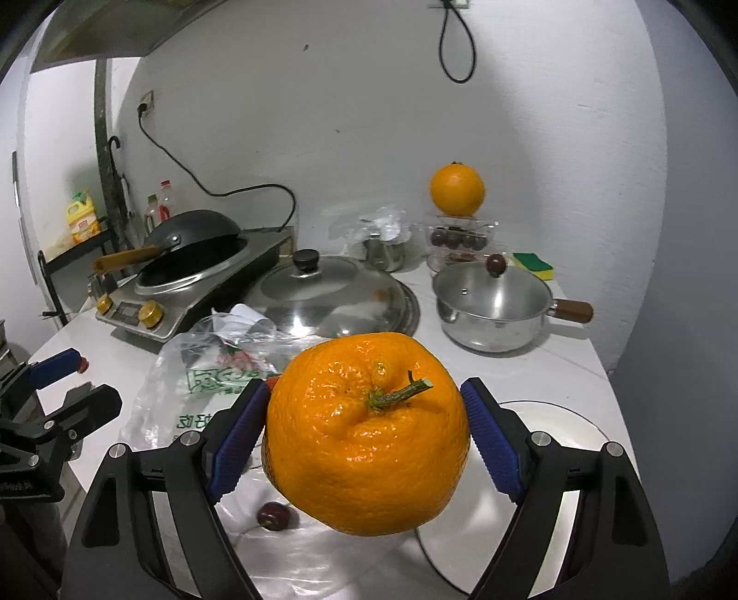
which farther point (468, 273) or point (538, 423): point (468, 273)
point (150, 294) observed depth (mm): 403
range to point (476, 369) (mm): 315
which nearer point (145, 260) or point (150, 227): point (145, 260)
